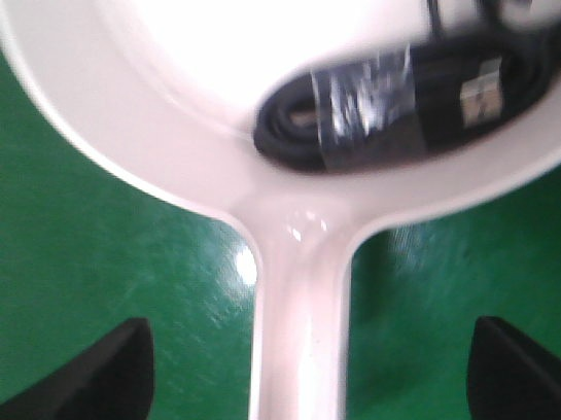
Q: How long is a straight line from the fingertips to the dustpan handle @ (300, 350)? Tell me briefly.
A: Distance is 1.6 inches.
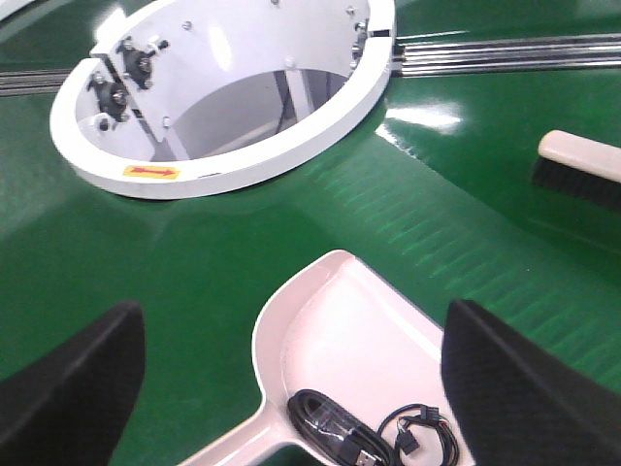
Q: How long is a straight line from the fingertips to the dustpan @ (359, 331)? Tell me briefly.
A: Distance is 13.7 inches.
